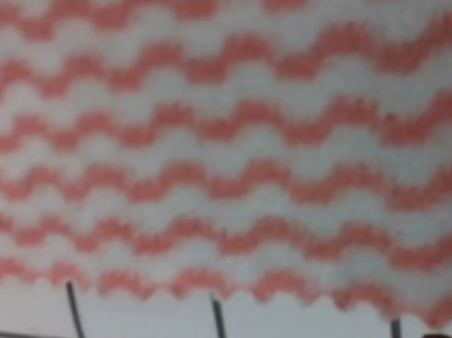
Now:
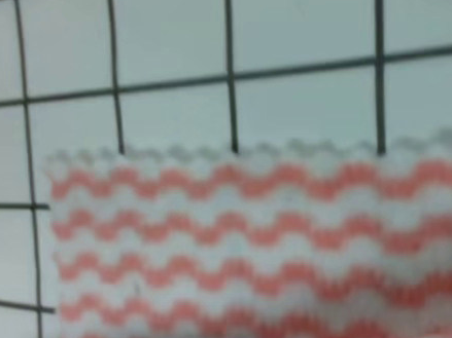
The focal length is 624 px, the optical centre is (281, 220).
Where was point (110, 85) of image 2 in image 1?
out of view
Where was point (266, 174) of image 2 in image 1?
out of view
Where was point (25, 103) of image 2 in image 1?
out of view
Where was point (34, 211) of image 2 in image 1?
out of view
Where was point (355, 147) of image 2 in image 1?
out of view
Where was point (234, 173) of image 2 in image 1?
out of view
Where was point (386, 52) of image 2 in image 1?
out of view
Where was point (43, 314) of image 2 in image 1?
out of view
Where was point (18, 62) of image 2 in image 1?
out of view
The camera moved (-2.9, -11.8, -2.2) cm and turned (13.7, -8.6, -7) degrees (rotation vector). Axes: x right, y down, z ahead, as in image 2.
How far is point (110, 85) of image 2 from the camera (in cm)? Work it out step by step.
Same point in image 1: out of view, so can't triangulate
Estimated depth ≈ 21.4 cm
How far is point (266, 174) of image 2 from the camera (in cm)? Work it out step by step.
Same point in image 1: out of view, so can't triangulate
Estimated depth ≈ 18.4 cm
